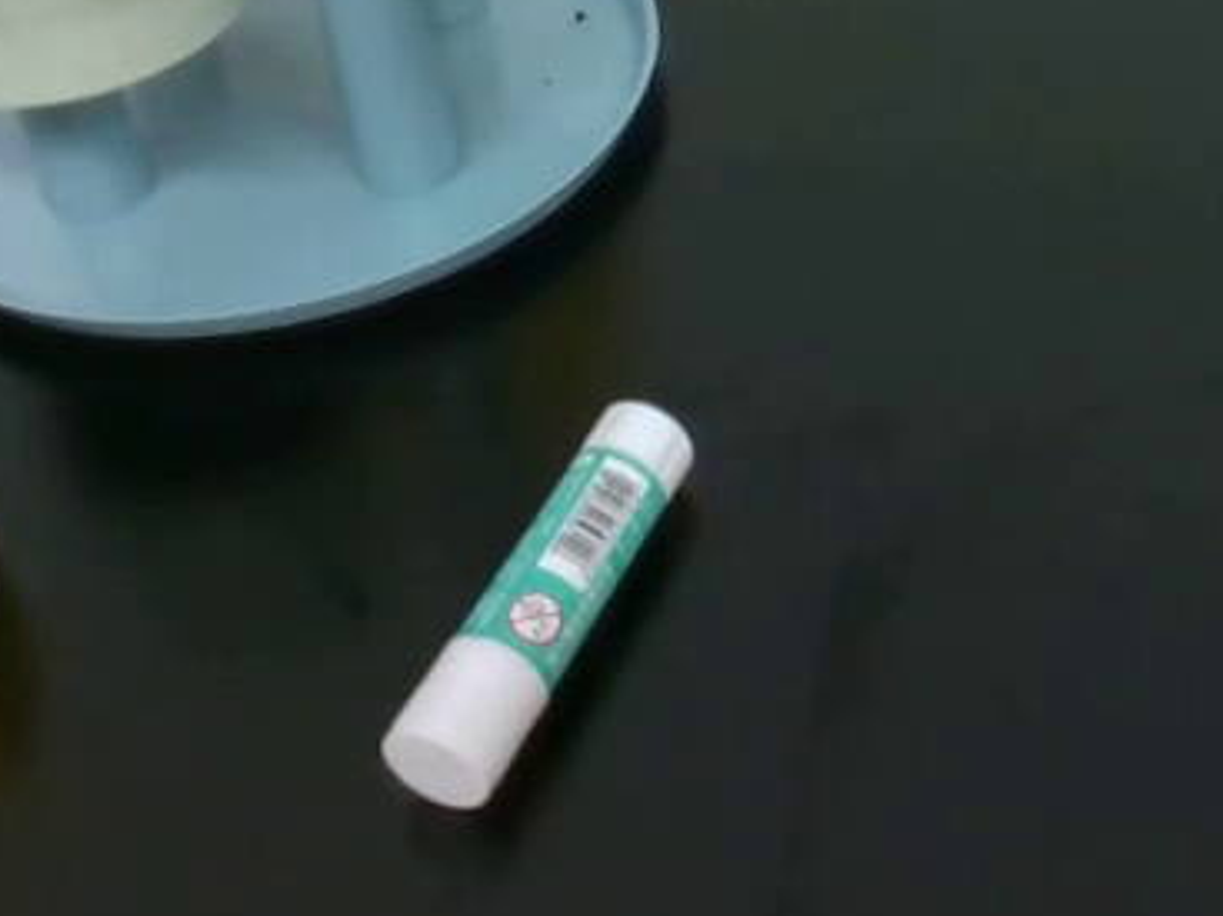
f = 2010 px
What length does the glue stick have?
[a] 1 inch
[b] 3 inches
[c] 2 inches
[b]

